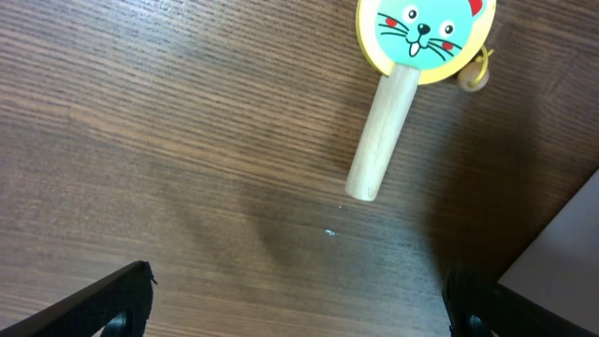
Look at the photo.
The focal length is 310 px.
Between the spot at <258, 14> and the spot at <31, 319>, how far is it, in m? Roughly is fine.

0.12m.

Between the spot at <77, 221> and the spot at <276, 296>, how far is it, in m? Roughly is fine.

0.12m.

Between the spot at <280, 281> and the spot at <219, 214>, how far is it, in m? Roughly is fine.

0.06m.

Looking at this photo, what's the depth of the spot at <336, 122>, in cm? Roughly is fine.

14cm.

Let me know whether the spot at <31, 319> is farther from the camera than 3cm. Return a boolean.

True

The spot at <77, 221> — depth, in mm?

161mm.

